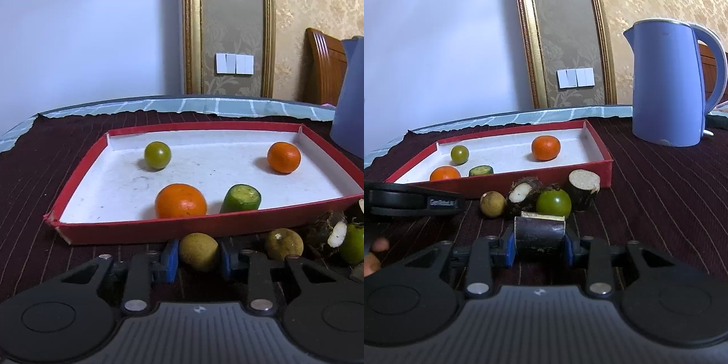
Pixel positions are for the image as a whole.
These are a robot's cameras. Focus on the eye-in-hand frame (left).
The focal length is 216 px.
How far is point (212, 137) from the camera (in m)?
0.309
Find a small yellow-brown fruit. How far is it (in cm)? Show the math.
Position in the image: (199, 251)
Edges: (198, 272), (199, 233)
Span in the image = sqrt((199 - 198)^2 + (272 - 233)^2) = 39 px
True span ≈ 2.6 cm
Depth = focal length * true span / span in the image = 216 * 2.6 / 39 = 14.4 cm
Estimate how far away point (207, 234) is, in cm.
16.2
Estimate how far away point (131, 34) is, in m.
0.690
